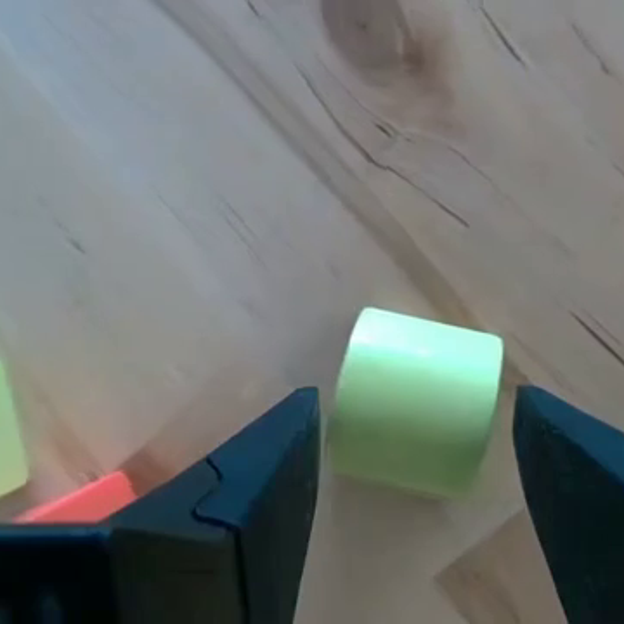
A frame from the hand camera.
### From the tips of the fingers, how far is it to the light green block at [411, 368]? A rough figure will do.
0.01 m.

